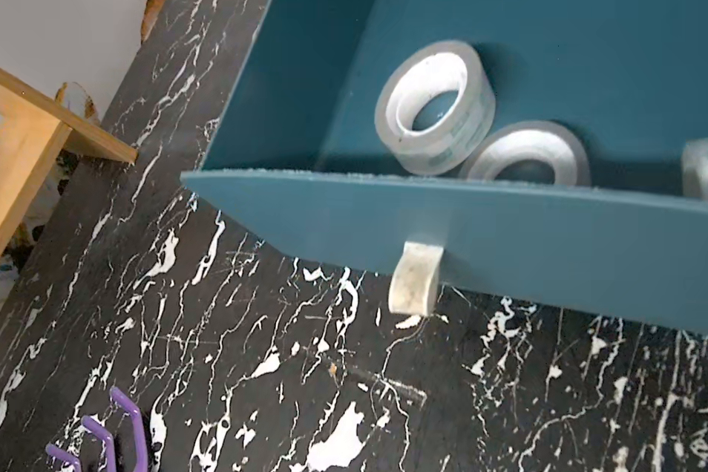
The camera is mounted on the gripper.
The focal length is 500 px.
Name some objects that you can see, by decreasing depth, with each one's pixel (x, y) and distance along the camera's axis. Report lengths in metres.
clear tape roll: [438, 68], 0.205 m
clear tape roll: [551, 144], 0.179 m

